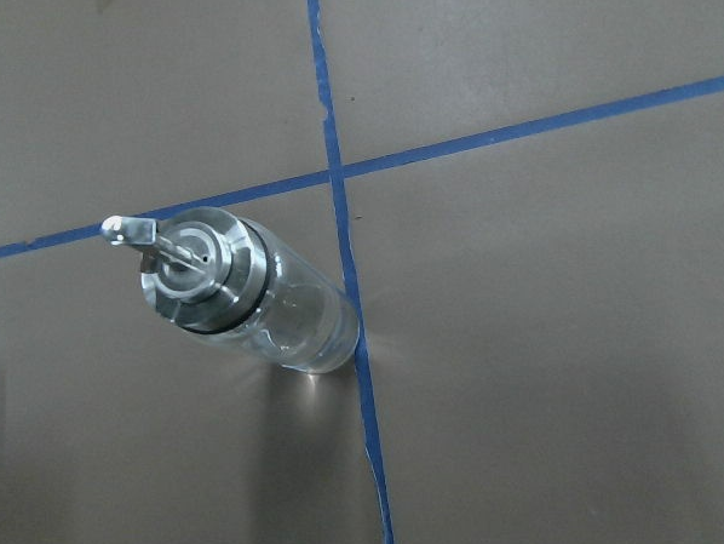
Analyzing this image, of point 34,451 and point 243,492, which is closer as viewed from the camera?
point 243,492

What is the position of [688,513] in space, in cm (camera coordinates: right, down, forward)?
(18.4, 13.6, 31.8)

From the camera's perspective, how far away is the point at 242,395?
388mm

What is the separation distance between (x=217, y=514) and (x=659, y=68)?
16.67 inches

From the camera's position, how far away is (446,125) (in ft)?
1.328

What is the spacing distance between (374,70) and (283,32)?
0.088m

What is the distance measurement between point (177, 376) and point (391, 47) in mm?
293

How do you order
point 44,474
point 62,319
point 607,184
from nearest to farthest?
point 607,184 → point 44,474 → point 62,319

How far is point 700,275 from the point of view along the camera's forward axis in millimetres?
346

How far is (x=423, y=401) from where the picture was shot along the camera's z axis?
1.188ft

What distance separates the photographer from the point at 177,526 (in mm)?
375

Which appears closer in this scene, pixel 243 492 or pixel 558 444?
pixel 558 444

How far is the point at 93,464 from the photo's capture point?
39.8 cm

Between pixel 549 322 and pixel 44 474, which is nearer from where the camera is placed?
pixel 549 322

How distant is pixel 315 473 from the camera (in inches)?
14.37

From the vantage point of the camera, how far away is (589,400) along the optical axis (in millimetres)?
342

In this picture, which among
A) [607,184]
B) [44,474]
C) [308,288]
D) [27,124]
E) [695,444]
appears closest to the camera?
[308,288]

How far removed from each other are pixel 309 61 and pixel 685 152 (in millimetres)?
279

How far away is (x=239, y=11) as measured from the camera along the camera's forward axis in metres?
0.469

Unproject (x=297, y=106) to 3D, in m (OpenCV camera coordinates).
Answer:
(-0.051, -0.129, 0.435)

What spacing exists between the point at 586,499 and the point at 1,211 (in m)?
0.495

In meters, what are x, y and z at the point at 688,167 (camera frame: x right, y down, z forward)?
(0.211, -0.067, 0.363)

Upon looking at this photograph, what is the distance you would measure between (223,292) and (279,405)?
176mm
